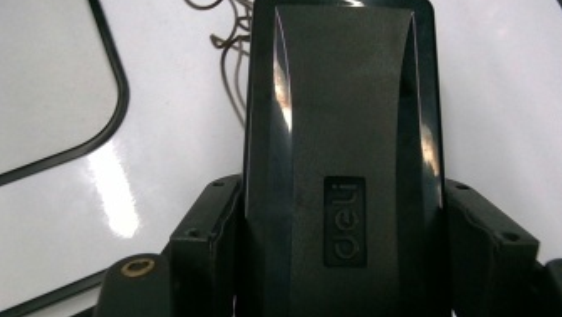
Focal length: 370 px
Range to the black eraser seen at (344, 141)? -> 7.8 cm
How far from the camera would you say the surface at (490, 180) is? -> 11.6 cm
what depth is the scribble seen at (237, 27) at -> 12.9 cm
